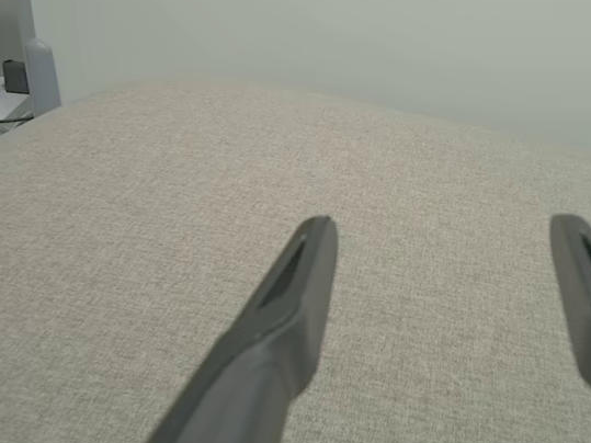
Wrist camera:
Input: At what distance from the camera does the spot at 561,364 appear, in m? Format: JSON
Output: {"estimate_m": 0.244}
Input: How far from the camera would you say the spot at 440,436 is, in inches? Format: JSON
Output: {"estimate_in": 8.7}
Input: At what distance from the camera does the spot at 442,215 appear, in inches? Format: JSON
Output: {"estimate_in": 13.4}
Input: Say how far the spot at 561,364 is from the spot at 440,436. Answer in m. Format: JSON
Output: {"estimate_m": 0.072}
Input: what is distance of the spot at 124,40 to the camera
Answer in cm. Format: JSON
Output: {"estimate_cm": 86.5}
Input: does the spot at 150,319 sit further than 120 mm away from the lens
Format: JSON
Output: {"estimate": true}
